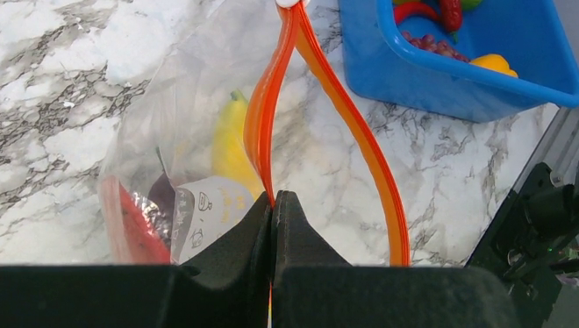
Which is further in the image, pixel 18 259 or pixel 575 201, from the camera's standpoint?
pixel 575 201

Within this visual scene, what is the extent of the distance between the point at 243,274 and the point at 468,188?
1.636ft

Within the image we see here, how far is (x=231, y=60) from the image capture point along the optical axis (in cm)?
40.7

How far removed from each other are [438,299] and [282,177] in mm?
369

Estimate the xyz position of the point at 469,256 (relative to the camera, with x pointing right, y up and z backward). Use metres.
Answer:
(0.221, -0.113, -0.464)

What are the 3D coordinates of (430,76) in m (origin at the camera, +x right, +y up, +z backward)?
(0.155, 0.096, -0.411)

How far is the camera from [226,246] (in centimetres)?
9.2

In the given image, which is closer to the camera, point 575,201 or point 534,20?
point 575,201

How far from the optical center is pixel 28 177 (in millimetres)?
310

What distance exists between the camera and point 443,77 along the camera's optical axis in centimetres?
41.0

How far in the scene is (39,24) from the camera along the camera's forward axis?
0.356m

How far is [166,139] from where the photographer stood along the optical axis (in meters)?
0.342

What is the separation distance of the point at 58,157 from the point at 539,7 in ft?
2.039

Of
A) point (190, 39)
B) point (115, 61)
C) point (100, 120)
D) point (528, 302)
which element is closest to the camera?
point (100, 120)

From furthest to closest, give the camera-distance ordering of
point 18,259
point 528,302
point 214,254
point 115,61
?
1. point 528,302
2. point 115,61
3. point 18,259
4. point 214,254

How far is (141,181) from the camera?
0.314 meters

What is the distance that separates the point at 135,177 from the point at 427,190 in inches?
13.38

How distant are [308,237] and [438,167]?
440mm

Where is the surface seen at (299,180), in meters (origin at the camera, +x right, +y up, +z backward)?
(0.011, -0.017, -0.408)

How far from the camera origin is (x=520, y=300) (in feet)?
1.526

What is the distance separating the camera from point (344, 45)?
496 mm

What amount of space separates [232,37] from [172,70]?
0.083 meters

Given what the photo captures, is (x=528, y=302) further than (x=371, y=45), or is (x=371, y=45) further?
(x=528, y=302)
